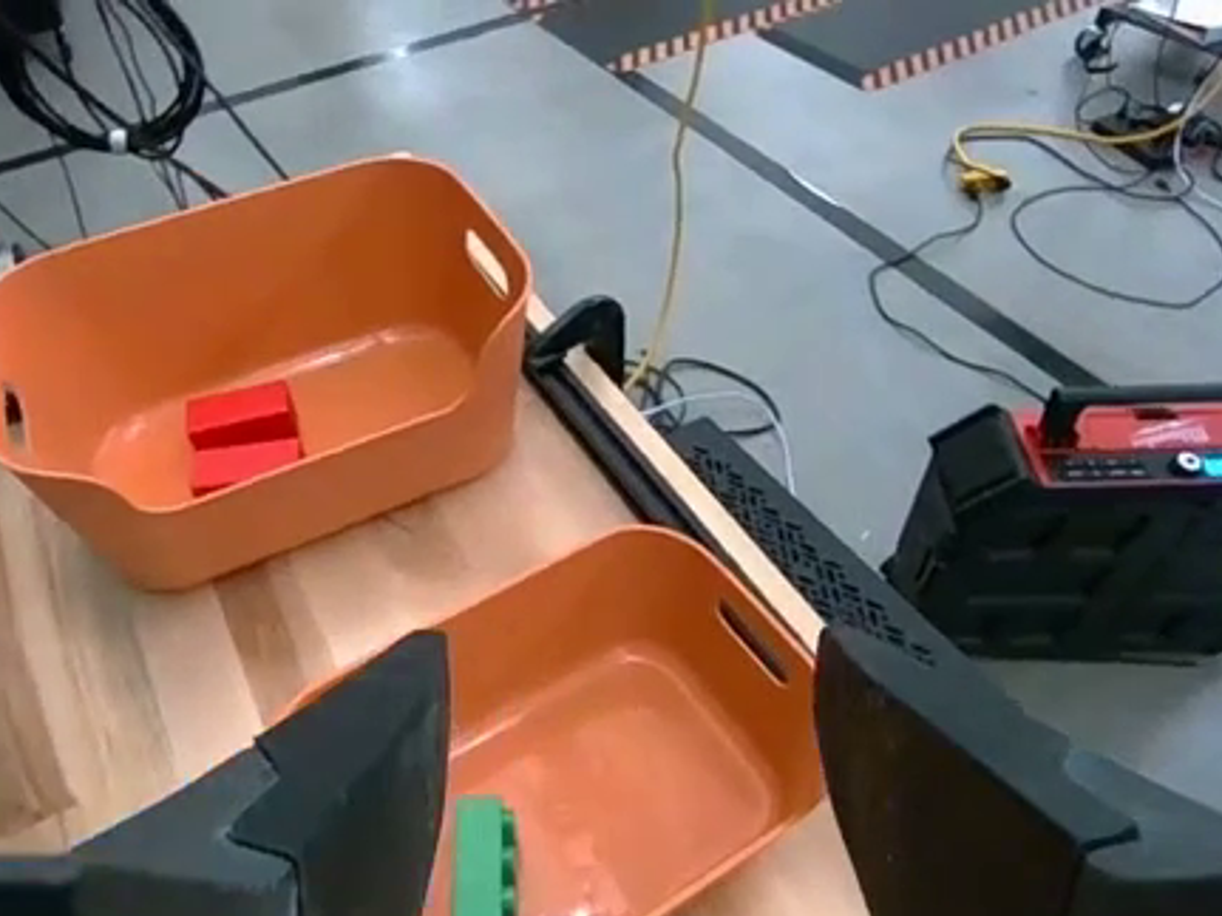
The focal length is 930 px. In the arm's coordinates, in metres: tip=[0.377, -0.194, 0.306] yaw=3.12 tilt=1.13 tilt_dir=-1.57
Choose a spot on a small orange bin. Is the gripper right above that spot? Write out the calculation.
Small orange bin: pixel (608, 721)
Where the gripper would land: below the picture
Offset right in the picture ~ 0.011 m
Offset up in the picture ~ 0.171 m
Picture right, in the arm's axes = (cos(yaw), sin(yaw)) = (cos(3.12), sin(3.12)) = (-1.000, 0.022)
Picture up, in the arm's axes = (-sin(yaw), cos(yaw)) = (-0.022, -1.000)
Move = offset right * picture right + offset up * picture up = 0.011 * (-1.000, 0.022) + 0.171 * (-0.022, -1.000) = (-0.015, -0.171) m
Target = tip + move = (0.377, -0.194) + (-0.015, -0.171) = (0.362, -0.365) m
Distance to move = sqrt((-0.015)**2 + (-0.171)**2) = 0.172 m
Lined up (within 0.02 m)? 0.172 >= 0.02, so no
